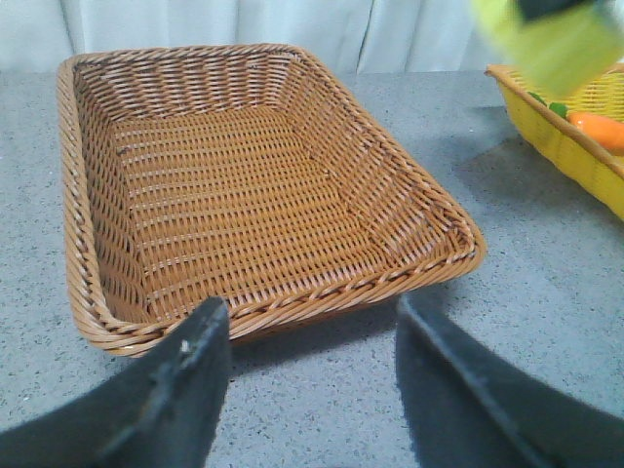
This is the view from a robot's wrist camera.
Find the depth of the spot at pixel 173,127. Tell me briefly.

The distance from the camera to the spot at pixel 173,127 is 464 millimetres.

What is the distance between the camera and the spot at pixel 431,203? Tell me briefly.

The camera is separated from the spot at pixel 431,203 by 340 millimetres.

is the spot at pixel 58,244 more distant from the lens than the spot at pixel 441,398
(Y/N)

Y.

